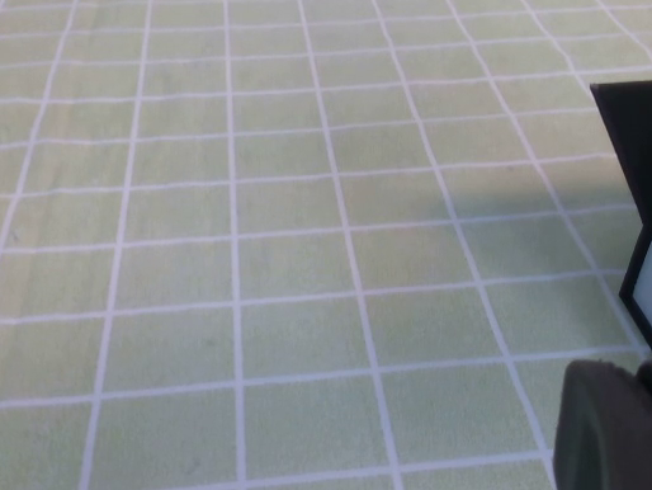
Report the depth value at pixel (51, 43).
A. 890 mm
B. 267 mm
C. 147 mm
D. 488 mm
D.
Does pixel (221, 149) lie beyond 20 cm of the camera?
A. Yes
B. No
A.
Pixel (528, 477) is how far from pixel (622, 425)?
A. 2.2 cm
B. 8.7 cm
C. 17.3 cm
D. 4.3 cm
C.
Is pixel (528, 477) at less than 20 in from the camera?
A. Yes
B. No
A.
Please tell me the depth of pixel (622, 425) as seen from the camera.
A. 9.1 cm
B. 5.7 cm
A.
